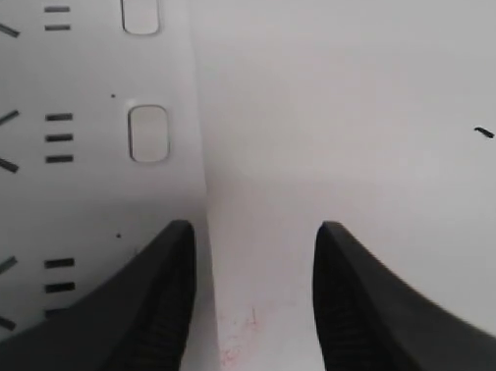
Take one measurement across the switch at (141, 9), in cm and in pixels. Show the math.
Actual size ~ 1.2 cm
Edge pixels: (122, 11), (157, 8)
Size in the image = sqrt((157 - 122)**2 + (11 - 8)**2) = 35 px
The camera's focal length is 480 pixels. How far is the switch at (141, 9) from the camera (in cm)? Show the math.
Depth = focal length * actual size / size in the image = 480 * 1.2 / 35 = 16.5 cm
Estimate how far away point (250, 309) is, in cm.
17.3
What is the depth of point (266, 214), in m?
0.184
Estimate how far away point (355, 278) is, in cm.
9.1
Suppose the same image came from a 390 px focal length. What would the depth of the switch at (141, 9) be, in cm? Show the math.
Depth = focal length * actual size / size in the image = 390 * 1.2 / 35 = 13.4 cm
